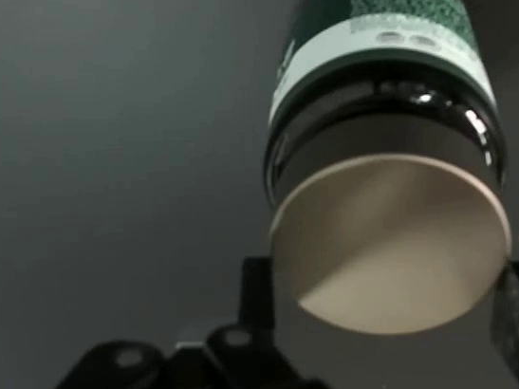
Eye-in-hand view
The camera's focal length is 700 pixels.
Operator: Estimate where the label is relative to the camera in 3D, returning x, y, z in millimetres with axes x right, y down, z forward.
Robot: 40, -62, 196
